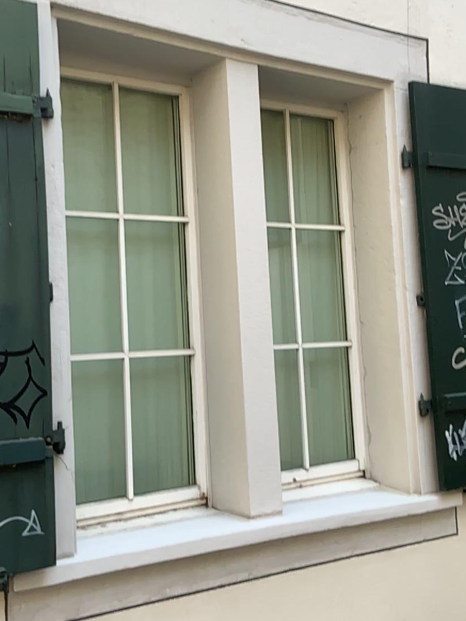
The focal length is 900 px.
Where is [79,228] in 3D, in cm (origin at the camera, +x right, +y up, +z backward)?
(-53, 28, -307)

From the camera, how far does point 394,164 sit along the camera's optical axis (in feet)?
12.1

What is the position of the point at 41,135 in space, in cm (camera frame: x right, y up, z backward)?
(-58, 53, -267)

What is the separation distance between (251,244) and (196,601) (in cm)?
122

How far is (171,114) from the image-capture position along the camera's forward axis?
3.42 metres

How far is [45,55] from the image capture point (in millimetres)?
2716

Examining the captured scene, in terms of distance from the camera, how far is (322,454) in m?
3.79

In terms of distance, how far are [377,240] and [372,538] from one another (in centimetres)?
120

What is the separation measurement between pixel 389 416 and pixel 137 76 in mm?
1723

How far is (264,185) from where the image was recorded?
3603 mm

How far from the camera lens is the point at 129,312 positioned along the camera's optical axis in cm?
323

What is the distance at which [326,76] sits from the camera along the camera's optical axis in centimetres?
356

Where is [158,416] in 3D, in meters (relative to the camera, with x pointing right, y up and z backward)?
(-0.27, -0.39, -3.34)

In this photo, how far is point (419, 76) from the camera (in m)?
3.80

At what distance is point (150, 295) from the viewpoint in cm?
333
